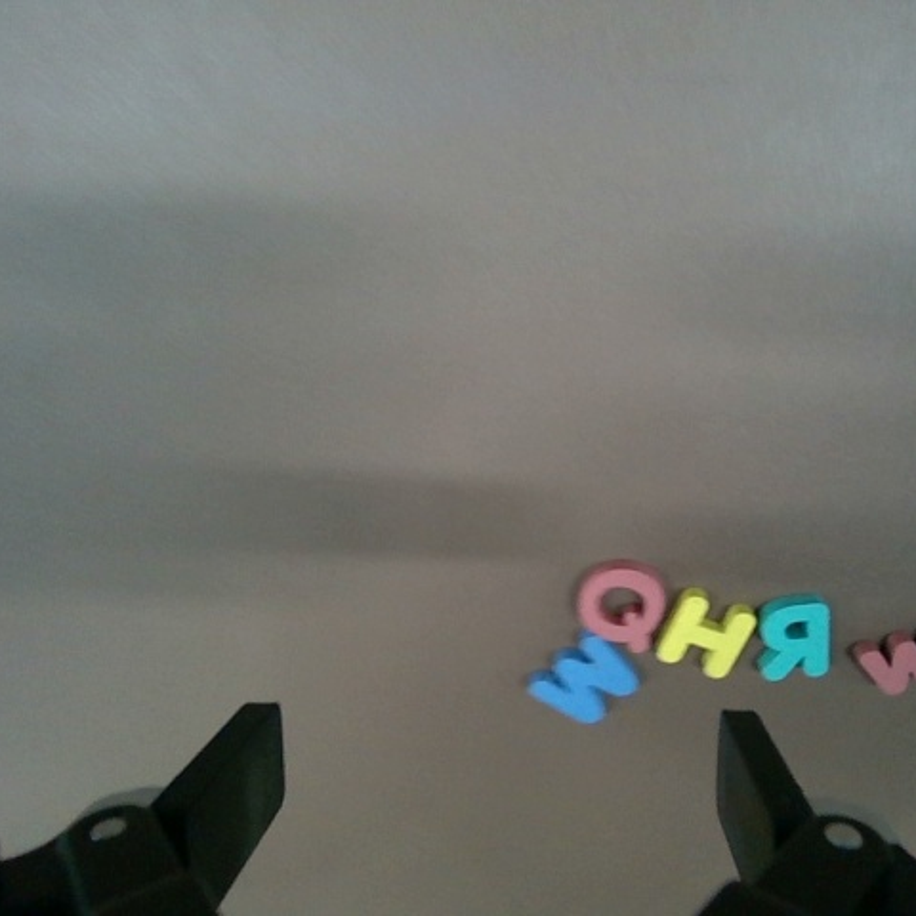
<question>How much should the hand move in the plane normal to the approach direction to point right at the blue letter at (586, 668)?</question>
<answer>right by 26 mm, down by 30 mm</answer>
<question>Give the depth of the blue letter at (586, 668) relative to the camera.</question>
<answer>295 mm</answer>
